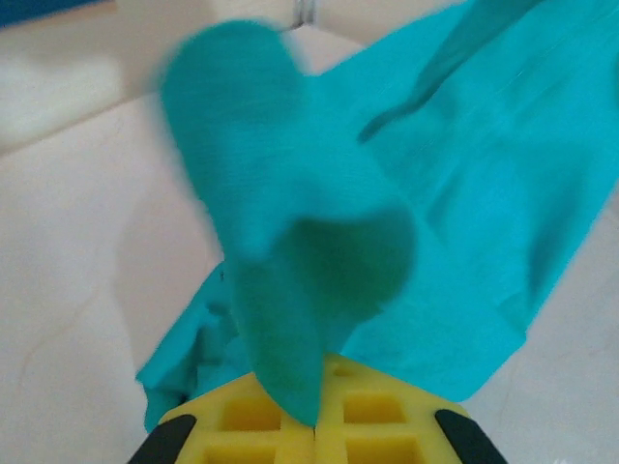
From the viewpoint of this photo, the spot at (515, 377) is 12.3 in away.
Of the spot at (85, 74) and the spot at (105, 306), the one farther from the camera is the spot at (85, 74).
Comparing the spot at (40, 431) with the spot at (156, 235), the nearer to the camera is the spot at (40, 431).
